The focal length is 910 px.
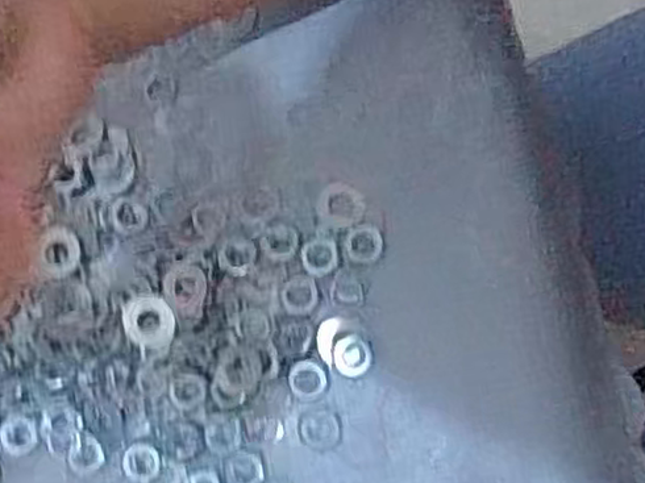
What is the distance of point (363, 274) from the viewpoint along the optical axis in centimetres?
29.8

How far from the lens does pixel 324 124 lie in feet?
1.028

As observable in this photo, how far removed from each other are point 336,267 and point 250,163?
48 mm

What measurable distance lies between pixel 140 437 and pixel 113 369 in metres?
0.024

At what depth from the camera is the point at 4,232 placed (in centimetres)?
20.5

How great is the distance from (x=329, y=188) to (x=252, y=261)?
0.116 ft

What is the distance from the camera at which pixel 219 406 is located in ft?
0.963

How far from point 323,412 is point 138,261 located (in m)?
0.080

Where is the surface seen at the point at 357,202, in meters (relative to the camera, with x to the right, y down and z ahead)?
(0.012, -0.013, 0.304)

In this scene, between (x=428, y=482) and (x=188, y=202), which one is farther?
(x=188, y=202)

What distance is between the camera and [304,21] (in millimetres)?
324

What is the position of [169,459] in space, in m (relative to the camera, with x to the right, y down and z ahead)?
(-0.050, 0.072, 0.294)

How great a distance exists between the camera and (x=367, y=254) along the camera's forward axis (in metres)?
0.299

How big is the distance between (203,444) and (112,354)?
42 mm

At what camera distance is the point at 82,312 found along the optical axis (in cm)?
30.5

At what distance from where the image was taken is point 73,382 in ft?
0.986

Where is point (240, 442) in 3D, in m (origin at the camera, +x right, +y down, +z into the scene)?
(-0.027, 0.065, 0.291)

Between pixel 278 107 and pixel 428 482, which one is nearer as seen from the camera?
pixel 428 482

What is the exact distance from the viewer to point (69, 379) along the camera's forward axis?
0.301 meters

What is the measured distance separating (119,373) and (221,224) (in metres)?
0.060
